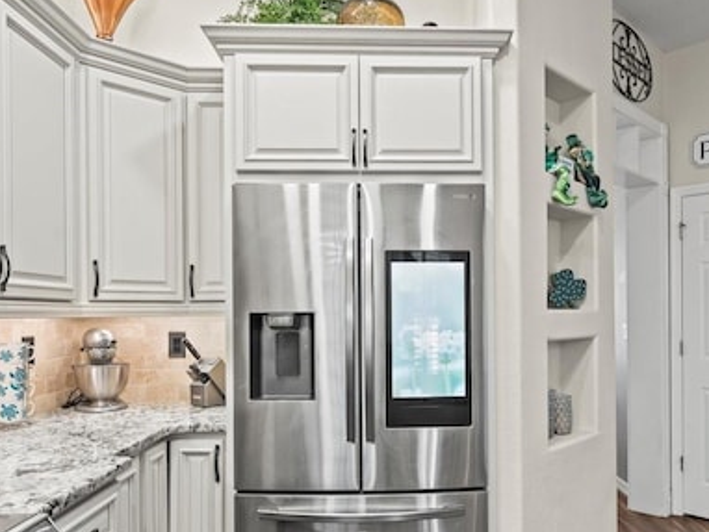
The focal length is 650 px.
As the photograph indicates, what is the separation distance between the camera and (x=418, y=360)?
2.26 meters

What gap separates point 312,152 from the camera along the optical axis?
2.40m

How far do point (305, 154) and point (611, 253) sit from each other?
1523 mm

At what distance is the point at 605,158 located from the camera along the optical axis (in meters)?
3.01

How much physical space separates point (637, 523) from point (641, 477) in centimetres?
33

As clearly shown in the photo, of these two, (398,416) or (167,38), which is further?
(167,38)

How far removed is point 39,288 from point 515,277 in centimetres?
165

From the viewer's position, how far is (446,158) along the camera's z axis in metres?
2.38

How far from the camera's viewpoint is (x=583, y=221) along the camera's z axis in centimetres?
295

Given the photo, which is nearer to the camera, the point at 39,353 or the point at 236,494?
the point at 236,494

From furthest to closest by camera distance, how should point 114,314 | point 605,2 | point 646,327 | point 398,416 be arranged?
point 646,327 > point 605,2 > point 114,314 > point 398,416

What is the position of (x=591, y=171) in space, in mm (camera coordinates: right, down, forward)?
(1048, -413, 2862)

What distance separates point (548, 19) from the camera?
2744 millimetres

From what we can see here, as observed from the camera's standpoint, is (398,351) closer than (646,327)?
Yes

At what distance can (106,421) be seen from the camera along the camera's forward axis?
8.30 feet

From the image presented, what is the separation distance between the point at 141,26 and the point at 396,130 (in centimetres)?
161

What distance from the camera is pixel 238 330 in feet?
7.50

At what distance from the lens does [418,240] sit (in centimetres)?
228

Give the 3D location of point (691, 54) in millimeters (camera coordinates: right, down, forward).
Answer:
(2095, -1304, 4043)

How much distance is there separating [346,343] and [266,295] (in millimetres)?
322

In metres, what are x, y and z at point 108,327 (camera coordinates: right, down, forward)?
(-1.12, 0.29, 3.10)

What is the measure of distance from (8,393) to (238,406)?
84 centimetres

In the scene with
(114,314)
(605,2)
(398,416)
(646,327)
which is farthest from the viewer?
(646,327)
